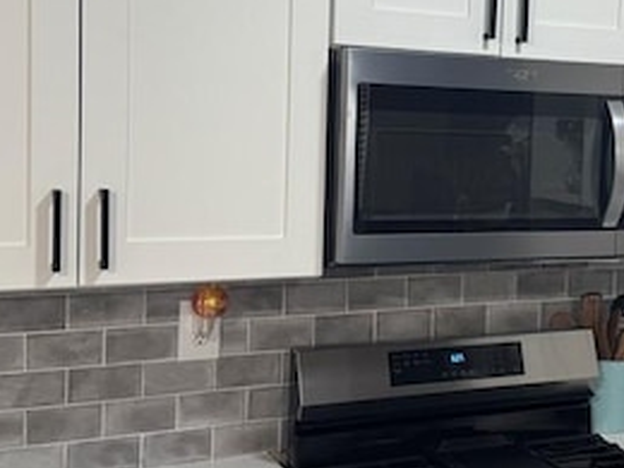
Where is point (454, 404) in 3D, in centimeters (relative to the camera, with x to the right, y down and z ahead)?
(31, 37, 236)

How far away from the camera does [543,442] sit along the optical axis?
7.79 ft

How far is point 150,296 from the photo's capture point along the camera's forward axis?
87.8 inches

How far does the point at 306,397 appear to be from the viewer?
2234 millimetres

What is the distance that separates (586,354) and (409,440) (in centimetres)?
47

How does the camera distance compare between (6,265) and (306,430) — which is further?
(306,430)

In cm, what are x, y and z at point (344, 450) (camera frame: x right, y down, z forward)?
(7, 44, 227)

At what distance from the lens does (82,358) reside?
7.22ft

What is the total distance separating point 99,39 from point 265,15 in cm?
28

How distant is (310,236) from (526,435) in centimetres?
79

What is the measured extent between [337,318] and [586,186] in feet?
1.99

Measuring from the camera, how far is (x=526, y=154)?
2.08 metres

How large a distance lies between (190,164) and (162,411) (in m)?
0.60

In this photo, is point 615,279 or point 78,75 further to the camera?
point 615,279

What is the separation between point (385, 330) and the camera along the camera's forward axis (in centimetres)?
241

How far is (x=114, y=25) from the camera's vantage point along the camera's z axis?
6.01ft

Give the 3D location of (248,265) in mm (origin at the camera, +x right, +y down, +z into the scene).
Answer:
(-109, 54, 1966)

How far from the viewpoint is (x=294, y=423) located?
89.0 inches

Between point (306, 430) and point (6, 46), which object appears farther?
point (306, 430)

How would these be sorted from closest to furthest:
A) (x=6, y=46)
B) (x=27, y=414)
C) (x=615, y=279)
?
(x=6, y=46), (x=27, y=414), (x=615, y=279)

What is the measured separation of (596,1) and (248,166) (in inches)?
31.0

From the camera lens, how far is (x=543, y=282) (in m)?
2.53

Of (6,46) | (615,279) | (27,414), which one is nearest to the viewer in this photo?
(6,46)
